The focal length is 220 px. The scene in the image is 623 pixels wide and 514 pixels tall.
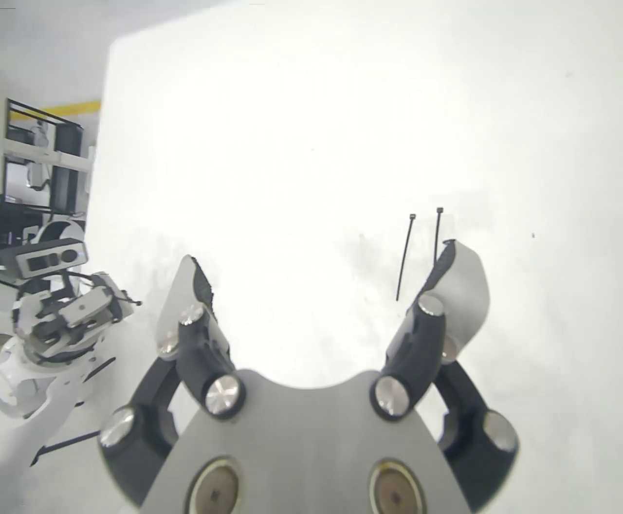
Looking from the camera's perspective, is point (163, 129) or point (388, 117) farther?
point (163, 129)

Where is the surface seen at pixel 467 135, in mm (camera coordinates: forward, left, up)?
(217, -140, 105)

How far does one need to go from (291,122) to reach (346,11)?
14.3cm

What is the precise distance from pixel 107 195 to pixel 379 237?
22.64 inches

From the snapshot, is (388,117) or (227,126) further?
(227,126)

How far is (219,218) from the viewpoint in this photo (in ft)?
1.152

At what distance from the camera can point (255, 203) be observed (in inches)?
12.78

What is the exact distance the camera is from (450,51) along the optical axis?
0.732ft

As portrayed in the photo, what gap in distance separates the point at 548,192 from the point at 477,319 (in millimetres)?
193

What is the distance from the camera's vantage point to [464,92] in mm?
218

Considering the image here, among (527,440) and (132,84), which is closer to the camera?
(527,440)

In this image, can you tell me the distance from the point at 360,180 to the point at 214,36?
34.6 centimetres

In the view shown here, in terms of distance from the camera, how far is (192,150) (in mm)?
368

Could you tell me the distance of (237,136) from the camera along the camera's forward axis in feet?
1.098

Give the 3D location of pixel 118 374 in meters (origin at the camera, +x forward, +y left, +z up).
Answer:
(0.458, 0.445, -0.284)

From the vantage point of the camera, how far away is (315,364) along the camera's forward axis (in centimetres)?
28.0

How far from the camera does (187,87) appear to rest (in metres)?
0.370
